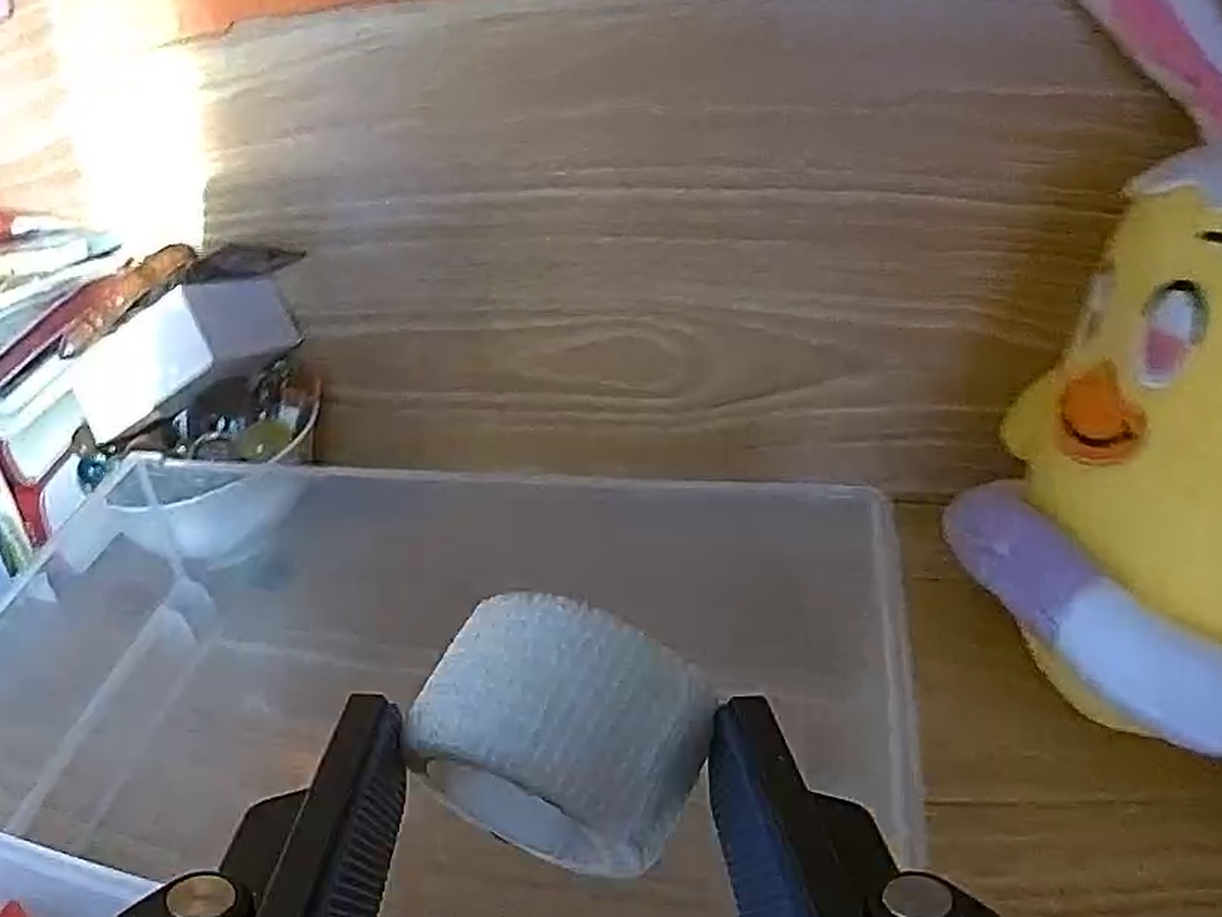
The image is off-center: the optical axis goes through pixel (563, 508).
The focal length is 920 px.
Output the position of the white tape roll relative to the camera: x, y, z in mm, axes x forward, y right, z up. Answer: (109, 2, -28)
